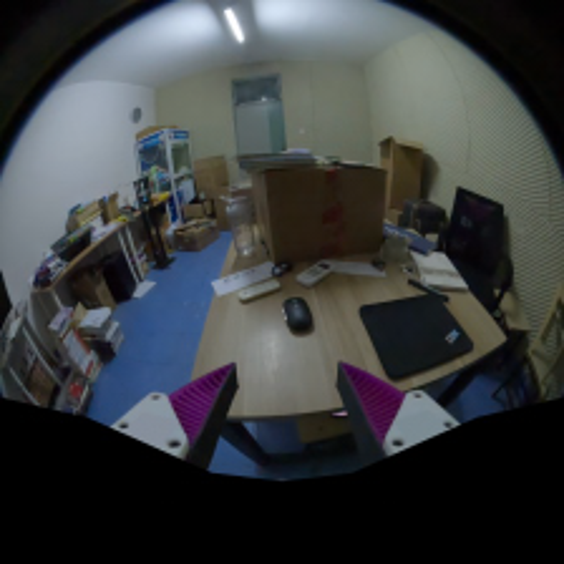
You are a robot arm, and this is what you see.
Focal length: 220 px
From the camera, how far is the light wooden desk seen at (315, 366)? Roughly is fine. Spell it out. Answer: Thirty-nine centimetres
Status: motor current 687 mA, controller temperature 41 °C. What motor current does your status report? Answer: 687 mA
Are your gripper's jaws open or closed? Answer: They are open
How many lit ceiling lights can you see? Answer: Just one
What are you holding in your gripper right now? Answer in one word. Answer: Nothing
